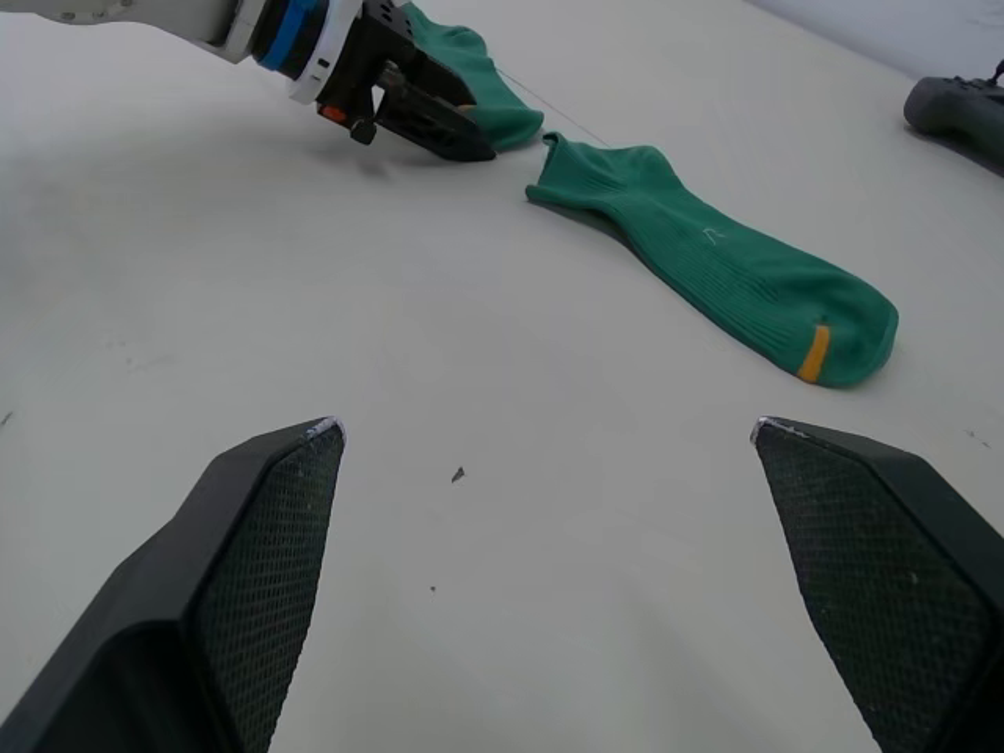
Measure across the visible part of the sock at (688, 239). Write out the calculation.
Physical size ≈ 21.3 cm
Endpoints: (549, 150), (882, 363)
Size in pixels = √((882 − 549)² + (363 − 150)²) = 395 px
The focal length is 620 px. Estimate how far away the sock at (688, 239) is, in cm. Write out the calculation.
Distance = focal length × physical size / size in pixels = 620 × 21.3 / 395 = 33.4 cm
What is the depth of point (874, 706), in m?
0.072
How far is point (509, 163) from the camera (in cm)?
37.9
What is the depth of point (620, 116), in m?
0.449
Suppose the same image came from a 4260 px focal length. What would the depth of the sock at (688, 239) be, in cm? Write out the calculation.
Distance = focal length × physical size / size in pixels = 4260 × 21.3 / 395 = 229.7 cm
